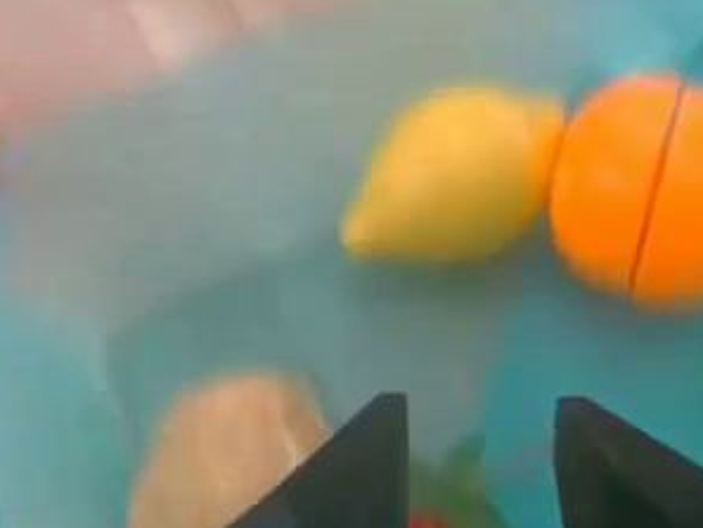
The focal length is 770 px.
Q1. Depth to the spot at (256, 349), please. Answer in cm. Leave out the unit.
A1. 20.8

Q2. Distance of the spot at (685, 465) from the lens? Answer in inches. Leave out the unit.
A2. 3.2

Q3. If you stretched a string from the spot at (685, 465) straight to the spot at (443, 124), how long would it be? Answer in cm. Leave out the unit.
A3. 12.2

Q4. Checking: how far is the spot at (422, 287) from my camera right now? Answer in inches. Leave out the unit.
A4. 8.3

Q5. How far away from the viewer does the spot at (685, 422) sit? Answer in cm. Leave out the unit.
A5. 18.4

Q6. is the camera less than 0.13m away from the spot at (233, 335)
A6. No.

